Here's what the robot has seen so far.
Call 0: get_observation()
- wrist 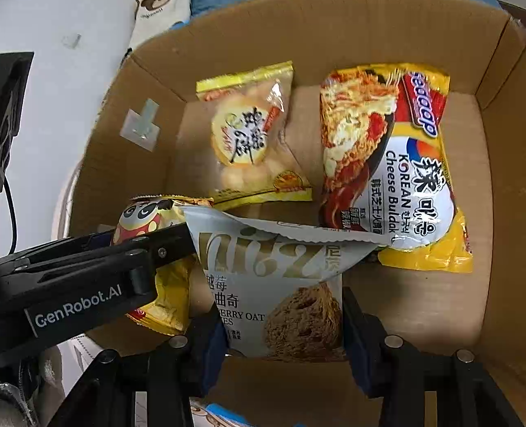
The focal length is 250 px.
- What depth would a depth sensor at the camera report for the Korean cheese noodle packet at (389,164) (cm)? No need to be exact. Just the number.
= 14
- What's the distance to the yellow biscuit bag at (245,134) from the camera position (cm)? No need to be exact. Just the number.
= 19
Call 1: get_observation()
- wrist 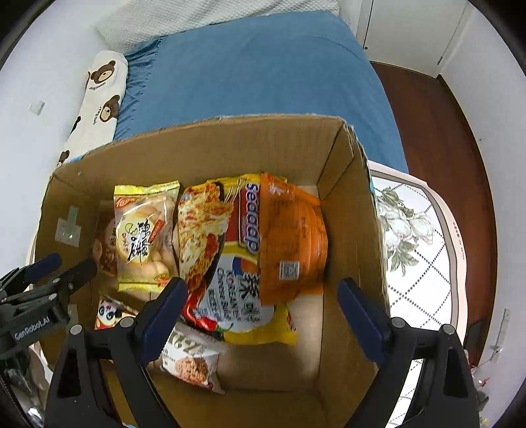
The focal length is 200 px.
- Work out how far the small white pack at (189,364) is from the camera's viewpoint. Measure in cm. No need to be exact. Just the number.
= 14
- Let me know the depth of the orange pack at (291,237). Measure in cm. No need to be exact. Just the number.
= 16
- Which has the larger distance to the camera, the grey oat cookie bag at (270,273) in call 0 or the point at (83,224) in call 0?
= point at (83,224) in call 0
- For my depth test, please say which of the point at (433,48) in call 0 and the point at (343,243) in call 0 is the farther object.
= point at (433,48) in call 0
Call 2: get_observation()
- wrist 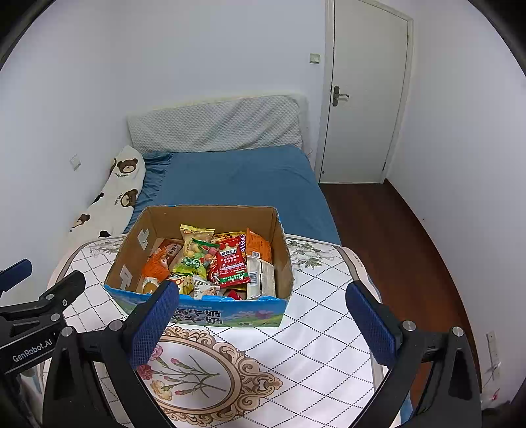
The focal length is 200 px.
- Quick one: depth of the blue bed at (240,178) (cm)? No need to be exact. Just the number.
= 129
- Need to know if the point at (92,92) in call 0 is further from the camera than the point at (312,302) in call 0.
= Yes.
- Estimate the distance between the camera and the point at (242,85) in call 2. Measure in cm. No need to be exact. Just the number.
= 132
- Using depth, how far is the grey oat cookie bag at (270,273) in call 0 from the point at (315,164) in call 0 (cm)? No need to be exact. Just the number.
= 14
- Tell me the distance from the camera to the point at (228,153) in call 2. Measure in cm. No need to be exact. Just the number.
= 154
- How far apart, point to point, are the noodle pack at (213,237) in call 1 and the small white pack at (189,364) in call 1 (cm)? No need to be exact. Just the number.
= 12
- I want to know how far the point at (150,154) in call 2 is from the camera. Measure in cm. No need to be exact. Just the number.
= 152
